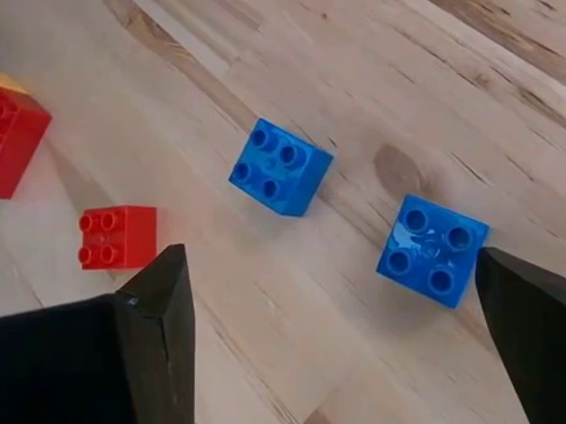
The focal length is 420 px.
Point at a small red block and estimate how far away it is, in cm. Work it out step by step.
Location: (117, 237)
Edges: (117, 206), (117, 269)
Size in pixels = 269 - 206 = 63 px
Real size: about 3.1 cm
Distance from the camera = focal length * real size / size in pixels = 420 * 3.1 / 63 = 20.7 cm
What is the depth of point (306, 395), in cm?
18.3
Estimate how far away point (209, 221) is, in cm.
21.2
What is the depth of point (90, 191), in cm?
24.6
